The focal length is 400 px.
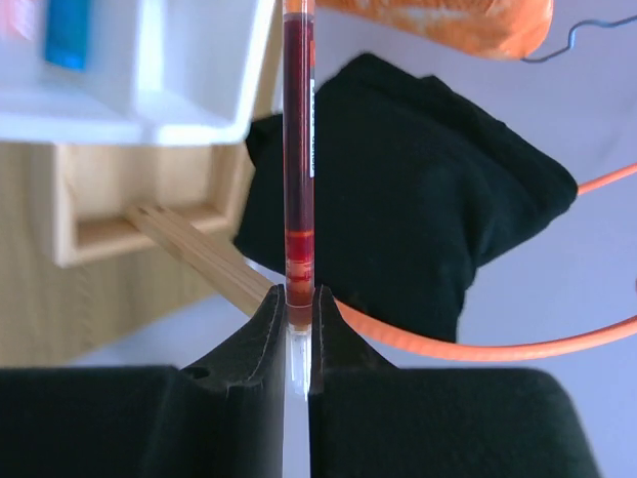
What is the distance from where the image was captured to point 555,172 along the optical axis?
0.28 metres

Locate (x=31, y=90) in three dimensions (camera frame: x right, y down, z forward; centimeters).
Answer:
(-11.1, -5.7, 15.4)

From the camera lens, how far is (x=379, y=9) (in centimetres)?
35.0

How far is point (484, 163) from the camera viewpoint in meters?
0.25

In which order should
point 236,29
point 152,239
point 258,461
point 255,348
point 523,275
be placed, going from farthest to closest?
1. point 523,275
2. point 152,239
3. point 236,29
4. point 255,348
5. point 258,461

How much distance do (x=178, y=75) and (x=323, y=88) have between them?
10.3 cm

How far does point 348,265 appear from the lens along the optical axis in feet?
0.67

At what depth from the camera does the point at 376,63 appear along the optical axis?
27.2cm

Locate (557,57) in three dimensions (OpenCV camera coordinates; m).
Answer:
(0.255, -0.193, 0.424)

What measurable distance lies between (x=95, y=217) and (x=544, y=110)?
0.52 metres

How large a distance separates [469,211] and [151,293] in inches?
19.85

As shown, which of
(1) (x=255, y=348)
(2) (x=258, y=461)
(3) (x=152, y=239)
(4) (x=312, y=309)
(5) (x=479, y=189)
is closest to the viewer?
(2) (x=258, y=461)

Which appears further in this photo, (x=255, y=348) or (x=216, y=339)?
(x=216, y=339)

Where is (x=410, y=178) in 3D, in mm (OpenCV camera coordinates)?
(50, -32, 218)

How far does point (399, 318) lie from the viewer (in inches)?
7.69

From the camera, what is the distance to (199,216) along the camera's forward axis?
21.39 inches

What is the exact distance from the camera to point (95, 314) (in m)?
0.53

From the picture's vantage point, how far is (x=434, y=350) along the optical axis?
0.19 meters

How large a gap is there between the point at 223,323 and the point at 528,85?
584mm

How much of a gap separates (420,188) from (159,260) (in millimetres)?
459

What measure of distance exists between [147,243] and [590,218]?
0.50 m

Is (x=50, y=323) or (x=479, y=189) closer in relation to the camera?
(x=479, y=189)

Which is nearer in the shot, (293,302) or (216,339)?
(293,302)
